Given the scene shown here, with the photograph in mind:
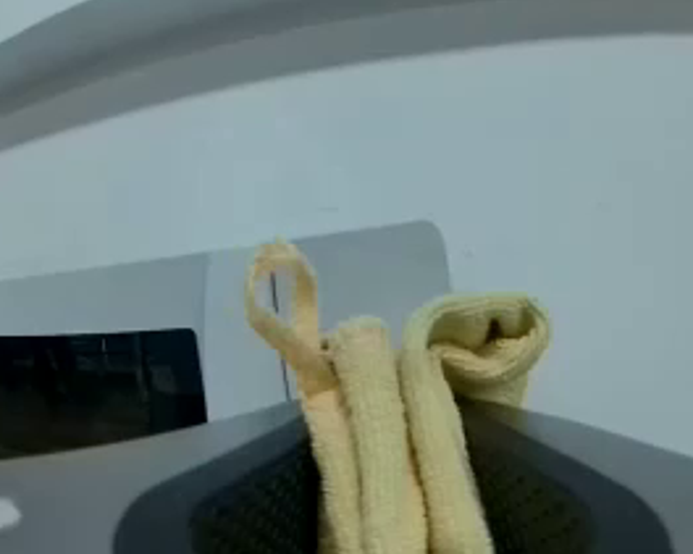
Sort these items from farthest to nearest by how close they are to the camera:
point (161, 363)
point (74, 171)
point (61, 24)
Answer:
point (74, 171), point (61, 24), point (161, 363)

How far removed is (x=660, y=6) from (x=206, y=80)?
2.897 ft

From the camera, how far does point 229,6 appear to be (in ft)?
2.084

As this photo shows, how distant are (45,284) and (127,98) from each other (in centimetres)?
67.4

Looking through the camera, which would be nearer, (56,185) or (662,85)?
(662,85)

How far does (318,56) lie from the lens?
629 millimetres

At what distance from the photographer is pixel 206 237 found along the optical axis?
661 mm

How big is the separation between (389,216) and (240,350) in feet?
1.486

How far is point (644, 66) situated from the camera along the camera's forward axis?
19.91 inches

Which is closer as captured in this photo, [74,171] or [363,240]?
[363,240]

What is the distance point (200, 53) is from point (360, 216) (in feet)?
1.511

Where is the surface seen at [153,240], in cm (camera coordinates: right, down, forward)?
(-34.4, -5.8, 68.5)

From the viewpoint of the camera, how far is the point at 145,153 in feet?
2.289

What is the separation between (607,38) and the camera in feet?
1.704

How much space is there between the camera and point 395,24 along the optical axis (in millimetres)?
601

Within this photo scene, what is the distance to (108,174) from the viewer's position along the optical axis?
0.715m

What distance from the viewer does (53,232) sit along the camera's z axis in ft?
2.442

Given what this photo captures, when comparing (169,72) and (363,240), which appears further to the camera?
(169,72)

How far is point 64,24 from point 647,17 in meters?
1.115

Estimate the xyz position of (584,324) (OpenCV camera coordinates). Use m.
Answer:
(0.349, 0.080, 0.532)

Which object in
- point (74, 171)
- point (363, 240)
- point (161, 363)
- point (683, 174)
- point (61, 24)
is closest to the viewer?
point (363, 240)

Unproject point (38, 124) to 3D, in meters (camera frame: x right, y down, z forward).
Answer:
(-0.726, -0.319, 0.772)

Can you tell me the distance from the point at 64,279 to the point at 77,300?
15 millimetres
